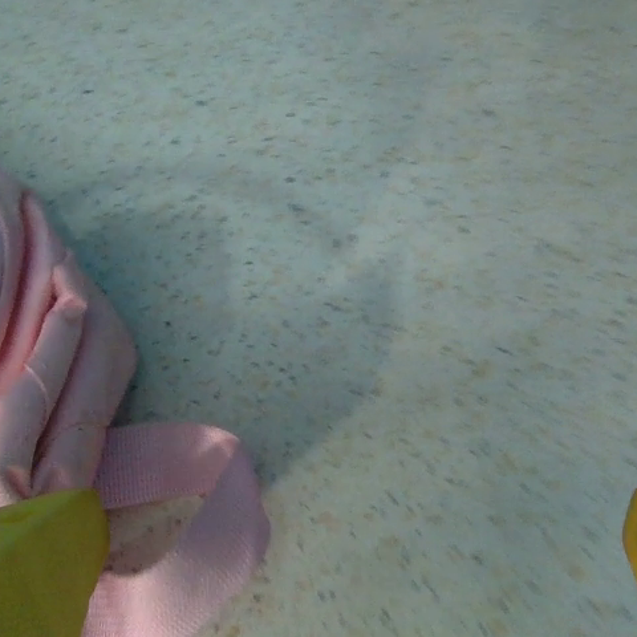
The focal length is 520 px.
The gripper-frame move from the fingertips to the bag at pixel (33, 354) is 4 inches left, 0 inches up and 2 inches forward.
